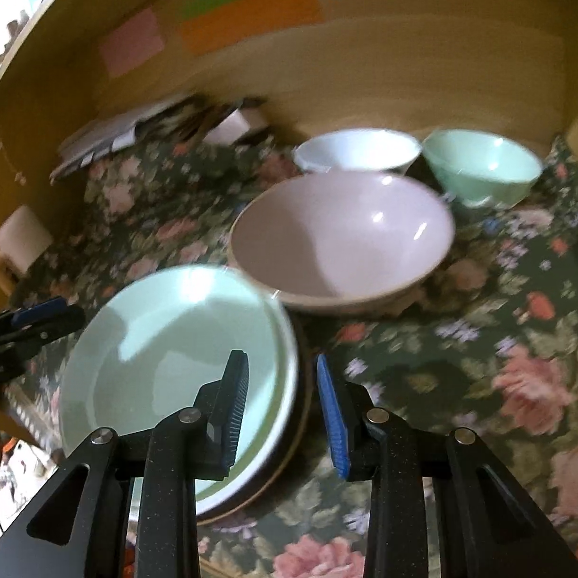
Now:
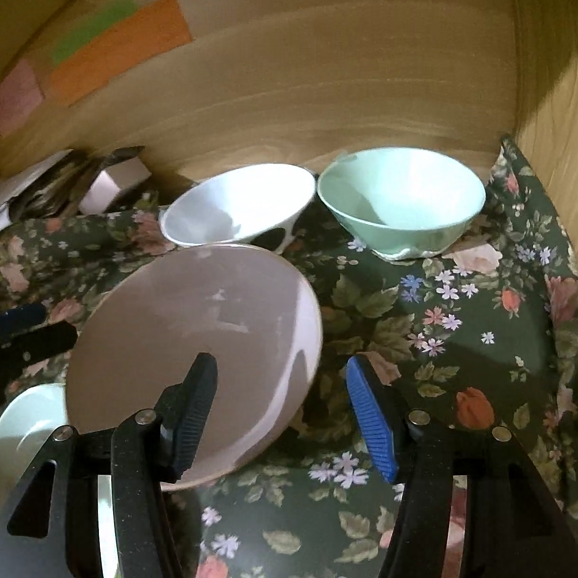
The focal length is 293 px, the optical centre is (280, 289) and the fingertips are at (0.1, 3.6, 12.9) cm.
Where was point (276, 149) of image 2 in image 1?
[384, 119]
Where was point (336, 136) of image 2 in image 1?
[432, 115]
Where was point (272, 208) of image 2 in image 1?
[384, 159]
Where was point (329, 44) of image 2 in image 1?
[433, 44]
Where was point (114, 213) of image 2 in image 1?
[242, 147]
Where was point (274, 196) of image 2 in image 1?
[385, 152]
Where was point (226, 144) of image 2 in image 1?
[342, 108]
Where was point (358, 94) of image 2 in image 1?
[452, 85]
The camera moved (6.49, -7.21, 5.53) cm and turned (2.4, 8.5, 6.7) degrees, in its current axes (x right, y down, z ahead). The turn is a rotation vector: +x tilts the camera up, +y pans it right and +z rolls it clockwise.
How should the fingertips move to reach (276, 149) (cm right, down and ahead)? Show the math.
In image 1: (384, 119)
Lens distortion: too large to triangulate
Depth by eye ≈ 29.0 cm
Right of the camera ≈ -0.4 cm
Down from the camera ≈ -15.1 cm
From the fingertips = (right, down, depth) - fingertips = (-0.4, -15.1, 29.0) - (0.1, 3.6, 12.9) = (-0.5, -18.7, 16.1) cm
Between the fingers? no
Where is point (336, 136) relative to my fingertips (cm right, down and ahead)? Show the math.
In image 1: (432, 115)
Lens distortion: too large to triangulate
Depth by eye ≈ 26.8 cm
Right of the camera ≈ 5.7 cm
Down from the camera ≈ -15.8 cm
From the fingertips = (right, down, depth) - fingertips = (5.7, -15.8, 26.8) - (0.1, 3.6, 12.9) = (5.6, -19.4, 13.9) cm
Between the fingers? no
